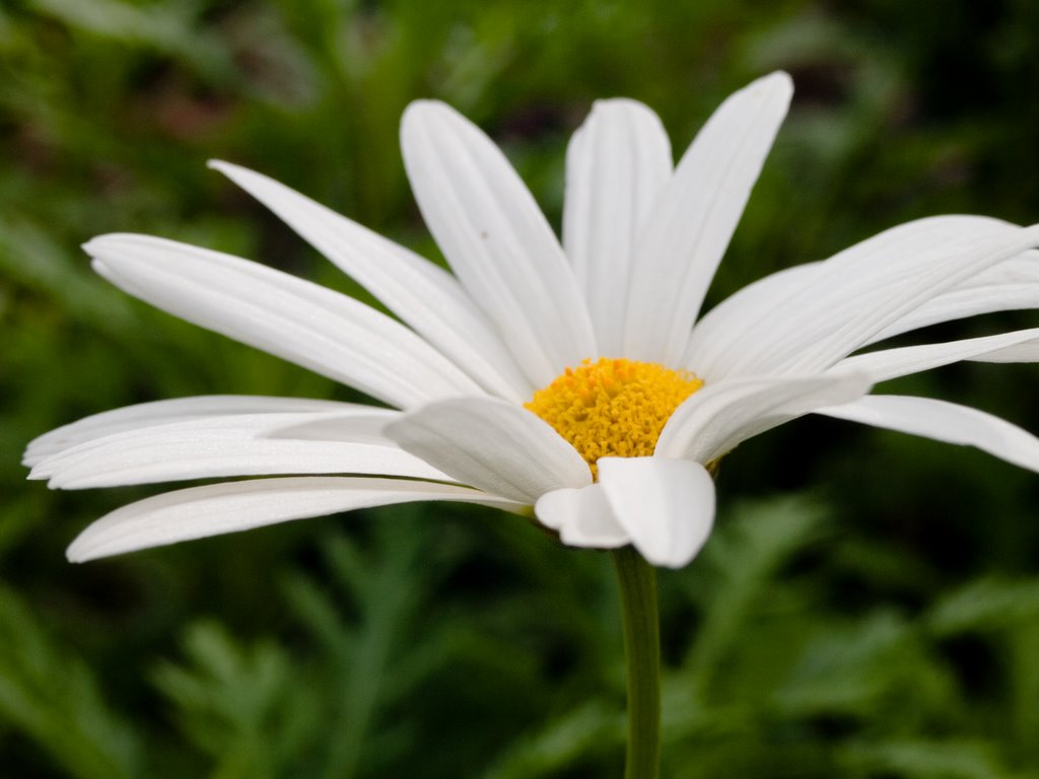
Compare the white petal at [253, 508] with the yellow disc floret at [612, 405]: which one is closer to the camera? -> the white petal
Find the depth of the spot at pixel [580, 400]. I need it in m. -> 0.127 m
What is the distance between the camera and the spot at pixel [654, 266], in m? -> 0.138 m
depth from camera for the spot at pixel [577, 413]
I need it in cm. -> 12.6 cm
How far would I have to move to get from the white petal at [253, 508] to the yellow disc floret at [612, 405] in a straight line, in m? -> 0.031 m
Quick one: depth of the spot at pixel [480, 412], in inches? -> 3.9 in
